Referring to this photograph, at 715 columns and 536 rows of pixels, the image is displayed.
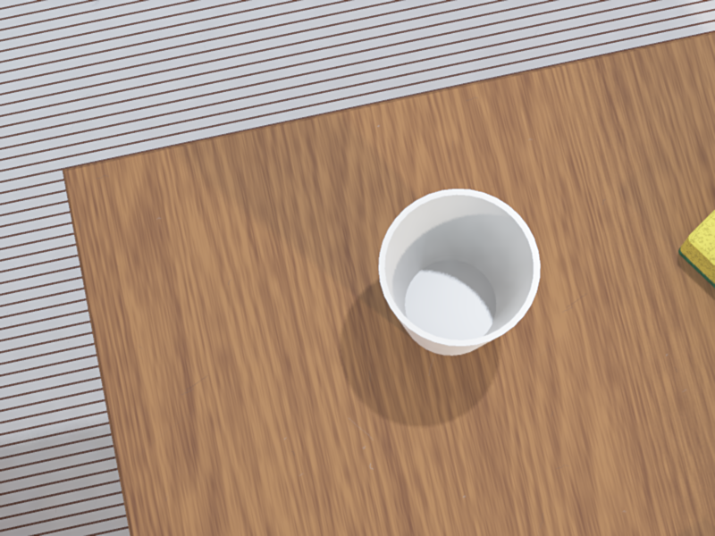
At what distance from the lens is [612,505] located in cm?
97.4

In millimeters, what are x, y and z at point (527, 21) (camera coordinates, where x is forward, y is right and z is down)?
(1858, 191, -276)

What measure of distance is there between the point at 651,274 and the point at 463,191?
161mm

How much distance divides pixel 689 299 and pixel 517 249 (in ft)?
0.452

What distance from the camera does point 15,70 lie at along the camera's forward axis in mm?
1850

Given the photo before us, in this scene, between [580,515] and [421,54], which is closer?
[580,515]

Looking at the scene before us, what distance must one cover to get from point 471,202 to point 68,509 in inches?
37.42

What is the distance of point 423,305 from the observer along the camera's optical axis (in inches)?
39.25

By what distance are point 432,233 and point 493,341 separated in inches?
3.36

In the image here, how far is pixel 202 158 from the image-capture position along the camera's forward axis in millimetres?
1023

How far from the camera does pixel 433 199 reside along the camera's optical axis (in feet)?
2.976

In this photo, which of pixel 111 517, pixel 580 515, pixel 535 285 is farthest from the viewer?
pixel 111 517

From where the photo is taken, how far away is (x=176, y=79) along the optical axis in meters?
1.846

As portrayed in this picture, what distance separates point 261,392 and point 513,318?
0.179 metres

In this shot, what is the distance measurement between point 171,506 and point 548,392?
23.3 centimetres

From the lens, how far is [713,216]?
974 millimetres

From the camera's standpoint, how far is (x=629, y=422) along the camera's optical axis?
3.229 ft

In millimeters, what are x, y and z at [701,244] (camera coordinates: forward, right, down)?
(970, 201, -14)

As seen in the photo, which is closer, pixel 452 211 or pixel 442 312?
pixel 452 211

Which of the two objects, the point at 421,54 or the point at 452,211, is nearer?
the point at 452,211

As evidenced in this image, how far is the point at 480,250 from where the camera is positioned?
974 millimetres

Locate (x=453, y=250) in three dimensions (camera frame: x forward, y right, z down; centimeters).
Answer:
(98.8, 5.7, -1.0)

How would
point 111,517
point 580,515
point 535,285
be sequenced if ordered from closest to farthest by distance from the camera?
point 535,285 → point 580,515 → point 111,517
